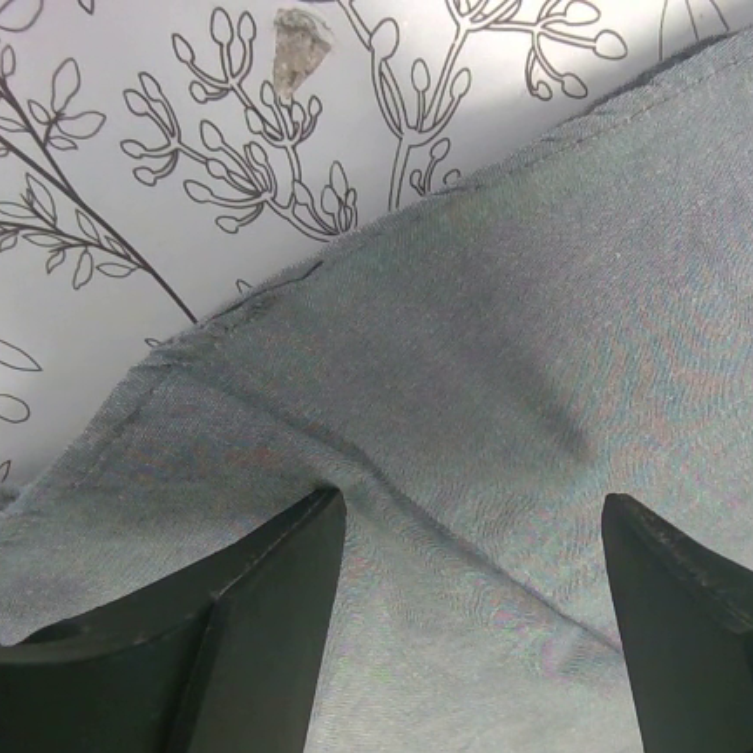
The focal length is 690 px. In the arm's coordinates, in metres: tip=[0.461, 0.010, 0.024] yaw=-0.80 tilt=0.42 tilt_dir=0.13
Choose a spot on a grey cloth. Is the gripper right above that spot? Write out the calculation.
Grey cloth: at (642, 312)
Going straight down, the gripper lands at: (462, 488)
Offset right in the picture ≈ 0.038 m
Offset up in the picture ≈ 0.039 m
Picture right, in the arm's axes = (cos(yaw), sin(yaw)) = (cos(-0.80), sin(-0.80)) = (0.697, -0.717)
Picture up, in the arm's axes = (-sin(yaw), cos(yaw)) = (0.717, 0.697)
Move = offset right × picture right + offset up × picture up = 0.038 × (0.697, -0.717) + 0.039 × (0.717, 0.697) = (0.054, 0.000) m
Target = tip + move = (0.461, 0.010) + (0.054, 0.000) = (0.515, 0.010) m
Distance to move = √(0.054² + 0.000²) = 0.054 m
Lined up (within 0.02 m)? 0.054 ≥ 0.02, so no
